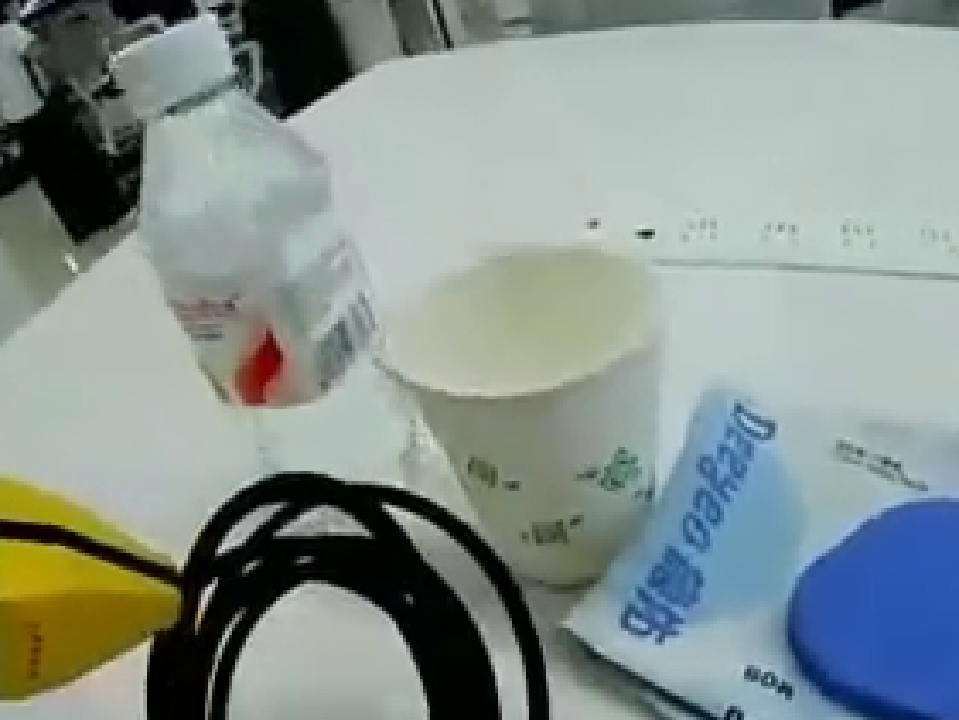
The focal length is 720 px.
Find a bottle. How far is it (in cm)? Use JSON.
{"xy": [250, 247], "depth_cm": 21.6}
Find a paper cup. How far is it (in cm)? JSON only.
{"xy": [530, 356], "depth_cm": 19.5}
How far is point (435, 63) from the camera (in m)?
0.922
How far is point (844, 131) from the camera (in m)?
0.452
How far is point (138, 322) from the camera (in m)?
0.505
